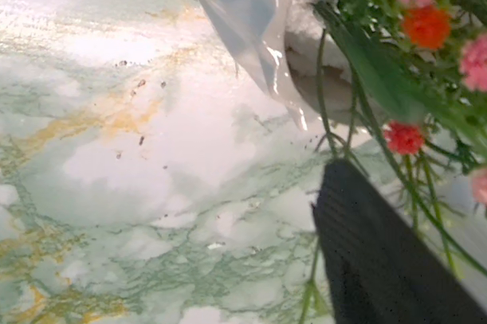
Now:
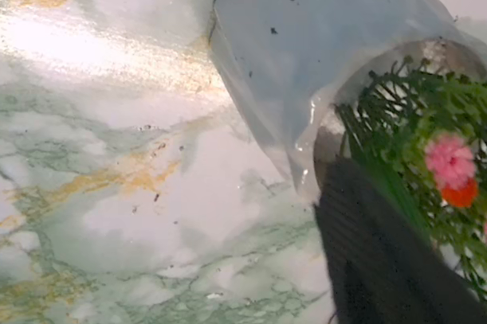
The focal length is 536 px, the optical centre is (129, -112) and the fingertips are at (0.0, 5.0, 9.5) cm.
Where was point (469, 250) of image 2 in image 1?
[455, 120]
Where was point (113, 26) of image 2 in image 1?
out of view
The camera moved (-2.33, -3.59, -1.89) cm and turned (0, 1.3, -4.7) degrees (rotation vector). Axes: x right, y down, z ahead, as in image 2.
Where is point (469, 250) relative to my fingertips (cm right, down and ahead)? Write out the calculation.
In image 1: (455, 120)
Lens distortion: small, but non-square pixels can throw off triangulation
Depth by eye ≈ 13.4 cm
Right of the camera ≈ 8.5 cm
Down from the camera ≈ 8.5 cm
From the fingertips = (right, down, depth) - fingertips = (8.5, 8.5, 13.4) - (0.0, 5.0, 9.5) = (8.5, 3.5, 3.9) cm
Would closing now pinch that exact spot? no
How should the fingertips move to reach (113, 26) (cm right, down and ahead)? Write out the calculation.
In image 1: out of view, so can't triangulate
Depth by eye ≈ 24.6 cm
Right of the camera ≈ -0.7 cm
Down from the camera ≈ 6.0 cm
From the fingertips = (right, down, depth) - fingertips = (-0.7, 6.0, 24.6) - (0.0, 5.0, 9.5) = (-0.7, 1.0, 15.1) cm
Would closing now pinch that exact spot? no
